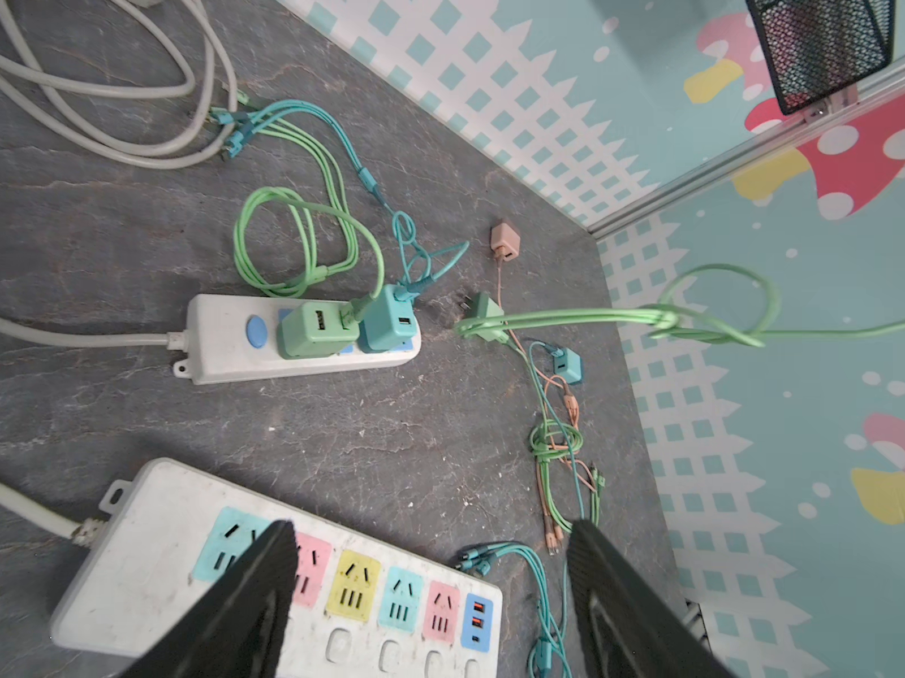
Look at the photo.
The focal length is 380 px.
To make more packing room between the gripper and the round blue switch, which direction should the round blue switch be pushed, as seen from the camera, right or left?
left
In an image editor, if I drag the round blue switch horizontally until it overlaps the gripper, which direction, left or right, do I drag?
right
